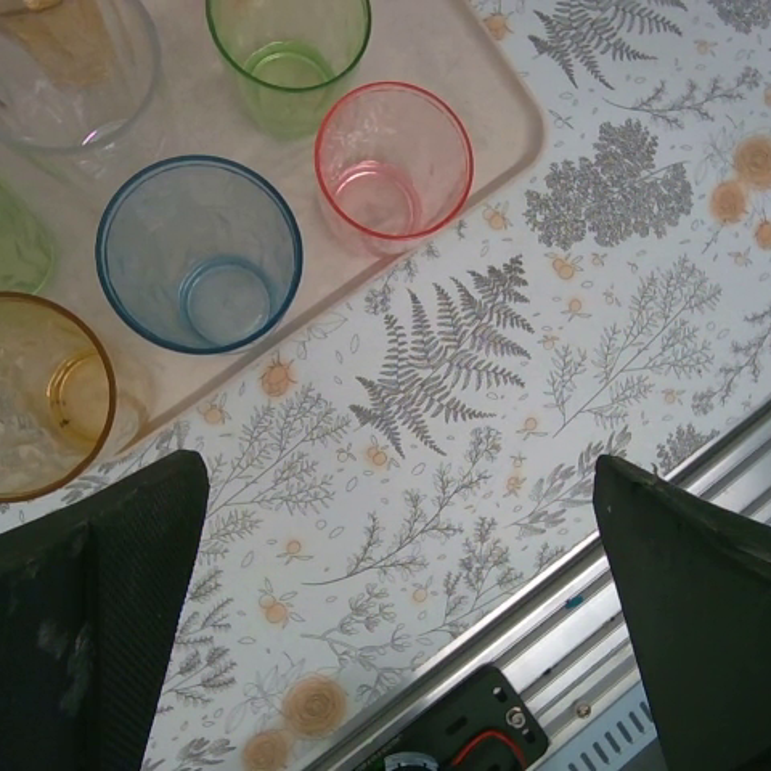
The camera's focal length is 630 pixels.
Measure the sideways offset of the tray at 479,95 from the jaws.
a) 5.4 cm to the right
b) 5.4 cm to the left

a

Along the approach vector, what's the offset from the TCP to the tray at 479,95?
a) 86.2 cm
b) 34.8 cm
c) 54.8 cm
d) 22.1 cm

b

